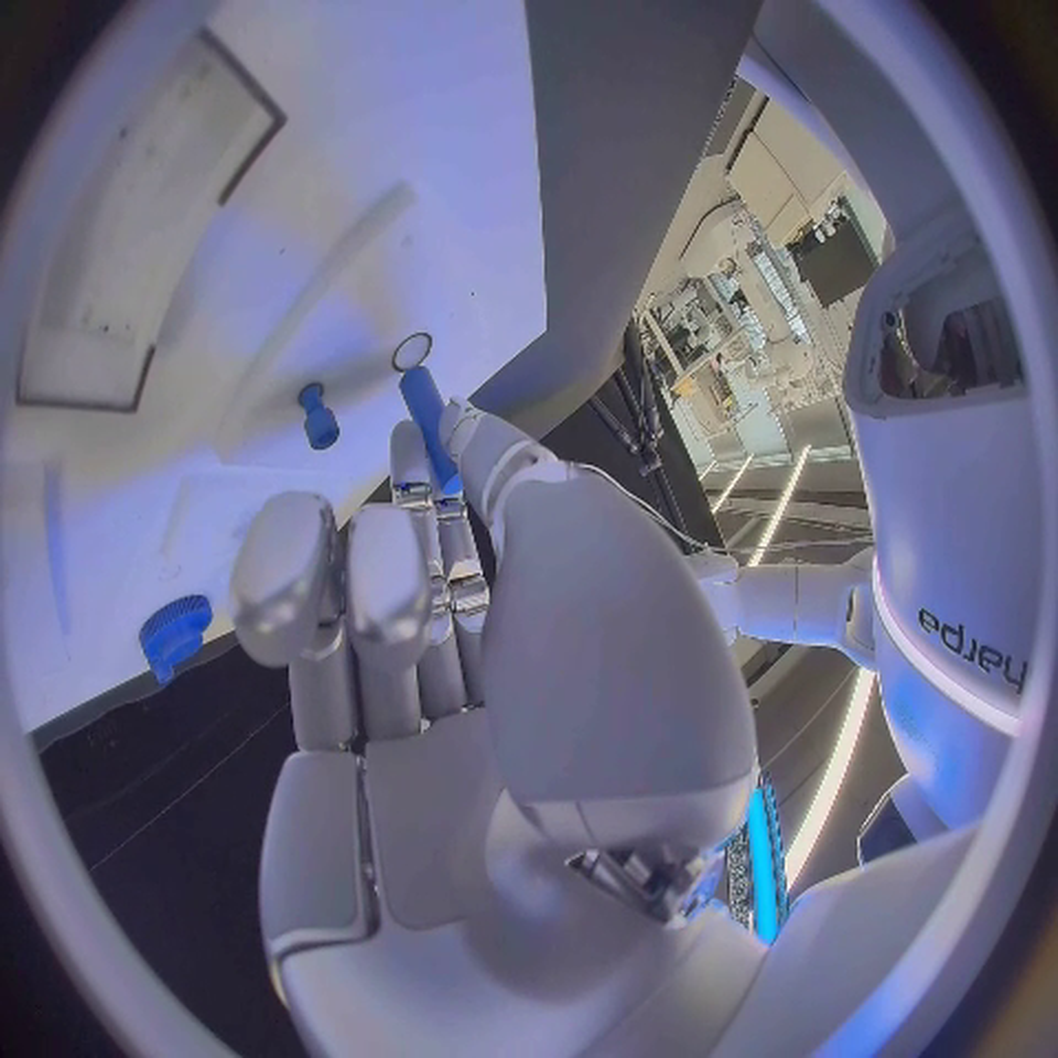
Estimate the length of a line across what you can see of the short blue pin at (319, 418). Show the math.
Physical span ≈ 2.4 cm
Edge pixels: (311, 384), (327, 449)
Apparent span = sqrt((327 - 311)^2 + (449 - 384)^2) = 67 px
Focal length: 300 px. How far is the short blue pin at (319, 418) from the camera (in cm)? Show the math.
Distance = focal length * physical span / apparent span = 300 * 2.4 / 67 = 10.7 cm
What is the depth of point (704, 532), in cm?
128.5
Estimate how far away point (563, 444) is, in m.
0.642
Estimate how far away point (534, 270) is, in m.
0.148
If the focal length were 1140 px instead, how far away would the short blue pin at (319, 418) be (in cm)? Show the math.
Distance = focal length * physical span / apparent span = 1140 * 2.4 / 67 = 40.8 cm
